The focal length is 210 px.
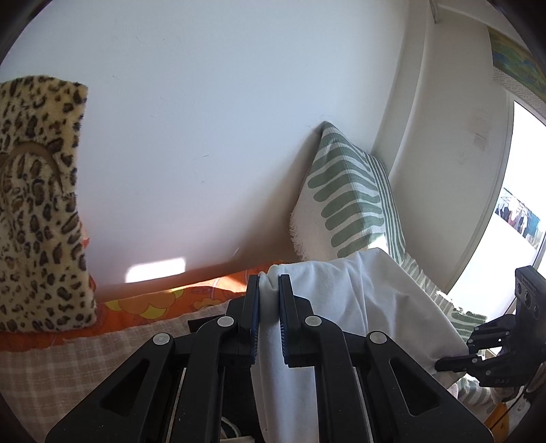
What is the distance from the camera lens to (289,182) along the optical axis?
58.2 cm

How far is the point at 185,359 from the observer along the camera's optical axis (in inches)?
2.42

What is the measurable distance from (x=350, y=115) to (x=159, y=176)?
2.097 feet

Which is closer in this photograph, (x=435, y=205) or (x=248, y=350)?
(x=248, y=350)

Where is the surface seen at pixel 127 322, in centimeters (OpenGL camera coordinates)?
(-22.1, -15.1, -24.6)

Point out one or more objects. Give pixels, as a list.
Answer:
- bright window (521, 211)
- leopard-print cushion (37, 204)

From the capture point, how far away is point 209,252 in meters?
0.51

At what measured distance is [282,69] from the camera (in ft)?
1.22

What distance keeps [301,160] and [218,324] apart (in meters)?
0.56

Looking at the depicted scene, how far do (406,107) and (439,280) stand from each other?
3.309 feet

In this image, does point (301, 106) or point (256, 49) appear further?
point (301, 106)

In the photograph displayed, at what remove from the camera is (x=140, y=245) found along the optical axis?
1.184ft

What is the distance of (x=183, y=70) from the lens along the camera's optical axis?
0.25m

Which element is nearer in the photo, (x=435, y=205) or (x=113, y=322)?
(x=113, y=322)

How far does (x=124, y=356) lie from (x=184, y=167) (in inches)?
13.04

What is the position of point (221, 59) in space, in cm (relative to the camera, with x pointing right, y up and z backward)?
(-8.5, 30.0, -28.1)

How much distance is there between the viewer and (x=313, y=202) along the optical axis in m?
0.57

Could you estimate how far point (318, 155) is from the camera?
55.5 centimetres
